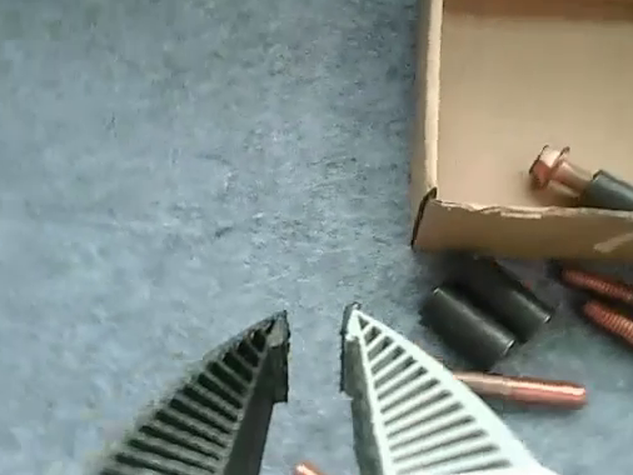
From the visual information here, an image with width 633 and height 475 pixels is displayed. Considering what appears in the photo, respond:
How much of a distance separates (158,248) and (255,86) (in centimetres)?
9.4

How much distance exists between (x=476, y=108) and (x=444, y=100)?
1.5cm

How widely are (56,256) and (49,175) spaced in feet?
0.138

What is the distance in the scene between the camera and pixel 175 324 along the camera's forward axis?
0.757ft

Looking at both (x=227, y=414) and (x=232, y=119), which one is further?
(x=232, y=119)

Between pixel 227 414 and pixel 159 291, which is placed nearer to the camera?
pixel 227 414

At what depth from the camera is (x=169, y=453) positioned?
0.088 m

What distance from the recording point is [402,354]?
113mm

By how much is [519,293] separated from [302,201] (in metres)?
0.099

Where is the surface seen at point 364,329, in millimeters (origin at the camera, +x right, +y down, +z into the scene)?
(10, 20, 122)

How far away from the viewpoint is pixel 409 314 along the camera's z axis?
0.226 m

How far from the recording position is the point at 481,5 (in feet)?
0.951

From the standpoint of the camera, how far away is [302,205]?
0.819 ft

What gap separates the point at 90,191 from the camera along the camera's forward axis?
0.259 m

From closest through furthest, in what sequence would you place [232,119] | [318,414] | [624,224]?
[624,224] < [318,414] < [232,119]

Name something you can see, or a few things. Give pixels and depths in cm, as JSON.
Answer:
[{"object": "sleeves", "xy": [469, 325], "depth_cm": 20.8}]

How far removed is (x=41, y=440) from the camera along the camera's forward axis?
216 mm

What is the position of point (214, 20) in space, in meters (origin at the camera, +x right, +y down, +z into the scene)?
(-0.053, -0.114, 0.298)
